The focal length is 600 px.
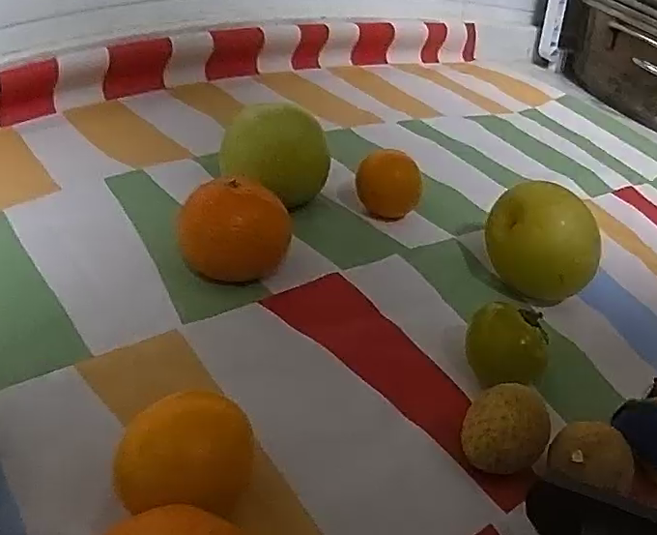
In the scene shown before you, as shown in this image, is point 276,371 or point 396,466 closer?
point 396,466

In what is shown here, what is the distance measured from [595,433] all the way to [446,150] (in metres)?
0.236

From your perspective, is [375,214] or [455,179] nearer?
[375,214]

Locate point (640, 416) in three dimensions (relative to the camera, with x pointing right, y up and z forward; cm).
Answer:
(10.4, -3.9, 17.1)

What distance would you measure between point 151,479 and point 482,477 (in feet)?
0.323

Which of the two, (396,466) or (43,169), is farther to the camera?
(43,169)

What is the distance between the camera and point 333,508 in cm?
14.8

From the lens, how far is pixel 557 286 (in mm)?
230

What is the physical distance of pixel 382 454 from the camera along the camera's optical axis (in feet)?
0.544

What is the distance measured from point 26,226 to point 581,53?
615 millimetres

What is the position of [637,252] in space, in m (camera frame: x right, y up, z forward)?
(0.178, 0.020, 0.310)

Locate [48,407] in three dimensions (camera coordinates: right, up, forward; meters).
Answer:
(-0.082, -0.040, 0.158)

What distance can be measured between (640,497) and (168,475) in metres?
0.154

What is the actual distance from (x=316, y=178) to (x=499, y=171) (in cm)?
14.3

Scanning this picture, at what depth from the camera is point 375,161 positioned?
268mm

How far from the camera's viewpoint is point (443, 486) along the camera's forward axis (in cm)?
16.0

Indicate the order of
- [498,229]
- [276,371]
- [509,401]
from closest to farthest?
[509,401]
[276,371]
[498,229]

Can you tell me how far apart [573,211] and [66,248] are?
0.206m

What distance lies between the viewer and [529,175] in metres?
0.358

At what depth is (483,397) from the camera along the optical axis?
16.7cm

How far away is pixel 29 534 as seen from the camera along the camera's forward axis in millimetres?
123

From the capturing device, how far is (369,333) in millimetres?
208

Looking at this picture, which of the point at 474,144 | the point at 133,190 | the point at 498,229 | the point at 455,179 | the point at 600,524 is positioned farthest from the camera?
the point at 474,144
